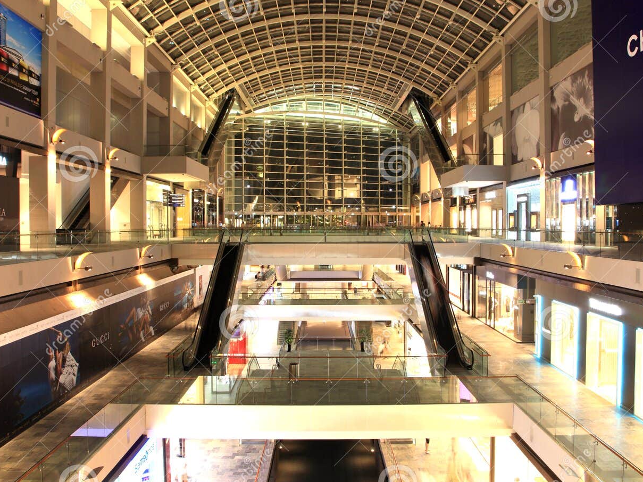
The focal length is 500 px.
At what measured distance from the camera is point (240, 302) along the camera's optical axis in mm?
18438

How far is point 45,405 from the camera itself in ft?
40.7

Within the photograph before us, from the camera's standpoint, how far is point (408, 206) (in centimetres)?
4943

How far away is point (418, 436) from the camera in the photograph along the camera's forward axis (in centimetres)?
1141

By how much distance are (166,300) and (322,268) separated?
23481 mm

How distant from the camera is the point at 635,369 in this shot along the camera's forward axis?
11.4 meters

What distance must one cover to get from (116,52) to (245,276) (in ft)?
81.0

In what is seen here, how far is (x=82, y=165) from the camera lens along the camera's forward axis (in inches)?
790

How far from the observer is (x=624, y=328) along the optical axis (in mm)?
11961

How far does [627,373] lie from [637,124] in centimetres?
583

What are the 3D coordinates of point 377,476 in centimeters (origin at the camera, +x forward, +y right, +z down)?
(1483, 168, 708)

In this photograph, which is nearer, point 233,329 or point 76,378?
point 76,378

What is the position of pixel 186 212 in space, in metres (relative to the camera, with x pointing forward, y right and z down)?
(34.87, -9.37, -1.98)

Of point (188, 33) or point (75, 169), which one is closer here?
point (75, 169)

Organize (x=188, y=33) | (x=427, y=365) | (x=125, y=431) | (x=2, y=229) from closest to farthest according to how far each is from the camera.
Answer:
(x=125, y=431)
(x=427, y=365)
(x=2, y=229)
(x=188, y=33)

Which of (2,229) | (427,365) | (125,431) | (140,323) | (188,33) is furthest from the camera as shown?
(188,33)

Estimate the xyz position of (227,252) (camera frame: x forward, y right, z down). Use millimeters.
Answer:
(18881, -3558, 453)

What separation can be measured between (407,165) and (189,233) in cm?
3195

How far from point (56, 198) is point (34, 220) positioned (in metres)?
3.45

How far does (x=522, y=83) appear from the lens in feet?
80.7

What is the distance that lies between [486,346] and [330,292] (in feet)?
21.7

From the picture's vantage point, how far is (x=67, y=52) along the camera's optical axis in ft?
61.5
